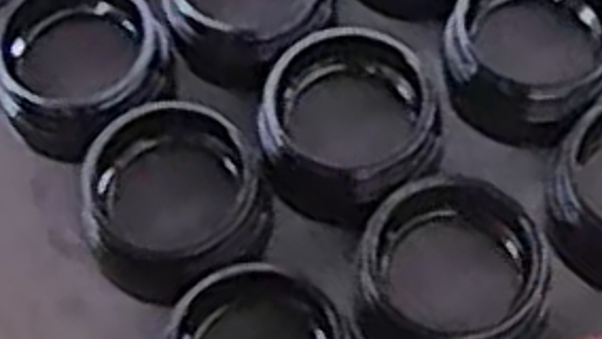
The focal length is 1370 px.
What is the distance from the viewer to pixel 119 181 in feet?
1.620

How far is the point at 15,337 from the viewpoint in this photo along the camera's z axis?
491 millimetres

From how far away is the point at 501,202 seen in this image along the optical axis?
461 mm

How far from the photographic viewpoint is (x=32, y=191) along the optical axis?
1.704 feet

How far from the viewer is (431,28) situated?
1.759 feet

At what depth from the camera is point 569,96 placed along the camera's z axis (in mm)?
500

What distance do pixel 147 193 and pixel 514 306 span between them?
13.8 cm

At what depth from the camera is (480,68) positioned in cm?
52.0

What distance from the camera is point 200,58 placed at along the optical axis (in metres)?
0.537

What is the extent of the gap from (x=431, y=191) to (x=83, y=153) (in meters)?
0.125

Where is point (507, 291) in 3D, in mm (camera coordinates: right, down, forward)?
(71, 42, 472)

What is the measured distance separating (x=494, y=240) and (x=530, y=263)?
1.4cm

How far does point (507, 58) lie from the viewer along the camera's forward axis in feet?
1.692

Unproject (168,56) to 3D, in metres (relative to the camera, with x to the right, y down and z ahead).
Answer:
(-0.049, -0.042, 0.512)

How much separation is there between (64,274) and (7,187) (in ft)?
0.155

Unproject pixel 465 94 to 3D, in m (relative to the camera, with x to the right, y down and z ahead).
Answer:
(0.063, -0.029, 0.525)
